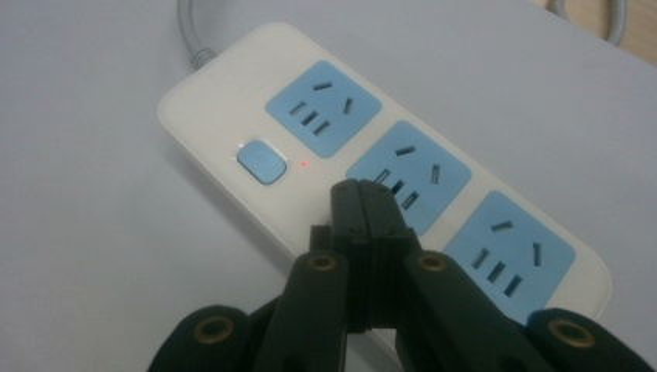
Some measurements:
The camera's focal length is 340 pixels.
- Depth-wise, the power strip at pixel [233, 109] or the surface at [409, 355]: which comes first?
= surface at [409, 355]
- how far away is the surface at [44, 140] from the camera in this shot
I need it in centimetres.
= 15.6
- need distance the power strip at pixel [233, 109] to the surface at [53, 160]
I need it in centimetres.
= 9.3
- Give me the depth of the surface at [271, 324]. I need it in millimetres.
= 53
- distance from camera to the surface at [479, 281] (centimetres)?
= 10.7
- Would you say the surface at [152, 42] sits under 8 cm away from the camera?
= No.
